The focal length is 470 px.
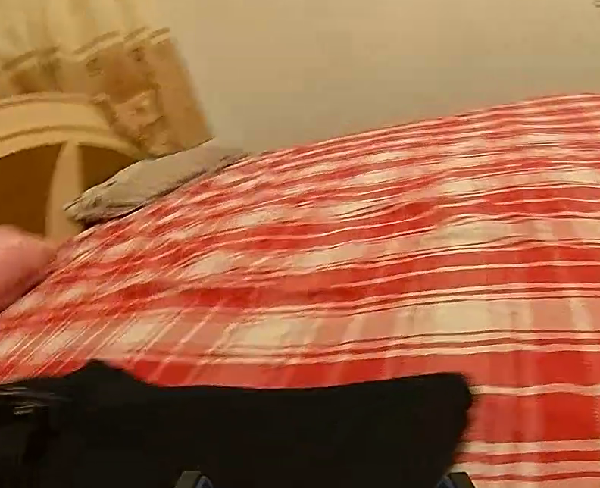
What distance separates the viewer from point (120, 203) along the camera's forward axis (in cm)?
135.5

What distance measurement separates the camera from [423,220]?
0.529m

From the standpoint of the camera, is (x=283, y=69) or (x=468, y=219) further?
(x=283, y=69)

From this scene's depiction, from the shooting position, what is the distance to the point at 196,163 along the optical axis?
5.296 ft

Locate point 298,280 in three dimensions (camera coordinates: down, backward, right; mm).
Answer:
(37, -472, -2)

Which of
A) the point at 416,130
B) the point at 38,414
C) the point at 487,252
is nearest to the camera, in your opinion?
the point at 38,414

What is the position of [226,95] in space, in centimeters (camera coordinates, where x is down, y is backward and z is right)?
(-76.6, -225.7, -36.5)

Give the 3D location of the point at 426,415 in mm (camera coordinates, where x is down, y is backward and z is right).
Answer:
(76, -195, 58)

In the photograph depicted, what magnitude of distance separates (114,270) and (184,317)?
36.0 centimetres

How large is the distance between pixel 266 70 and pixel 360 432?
2402mm

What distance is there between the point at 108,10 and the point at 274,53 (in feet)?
3.022

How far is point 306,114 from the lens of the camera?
2.392 metres

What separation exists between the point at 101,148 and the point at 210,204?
0.835 metres

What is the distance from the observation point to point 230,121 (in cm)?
231.3

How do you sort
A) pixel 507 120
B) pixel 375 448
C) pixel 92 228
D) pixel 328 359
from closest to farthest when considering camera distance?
pixel 375 448 → pixel 328 359 → pixel 507 120 → pixel 92 228

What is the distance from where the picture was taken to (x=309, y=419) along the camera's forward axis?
0.721 ft

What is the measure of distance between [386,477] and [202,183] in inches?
51.41

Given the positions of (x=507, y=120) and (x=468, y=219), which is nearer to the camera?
(x=468, y=219)

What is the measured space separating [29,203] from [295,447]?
56.12 inches

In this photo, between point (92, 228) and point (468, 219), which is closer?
point (468, 219)

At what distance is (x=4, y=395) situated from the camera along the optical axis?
0.708 ft

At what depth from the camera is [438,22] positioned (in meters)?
2.056

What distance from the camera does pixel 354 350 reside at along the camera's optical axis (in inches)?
12.46
